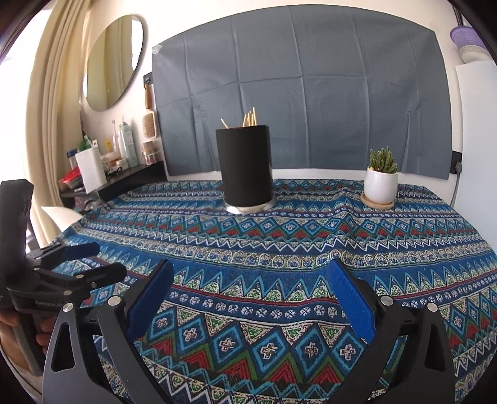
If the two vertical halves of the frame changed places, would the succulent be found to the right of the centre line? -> no
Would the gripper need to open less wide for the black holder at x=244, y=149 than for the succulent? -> no
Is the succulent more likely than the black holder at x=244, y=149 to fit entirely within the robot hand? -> yes
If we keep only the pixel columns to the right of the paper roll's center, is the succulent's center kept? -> yes
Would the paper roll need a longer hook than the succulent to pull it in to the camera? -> yes
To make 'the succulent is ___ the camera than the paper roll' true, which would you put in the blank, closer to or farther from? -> closer to
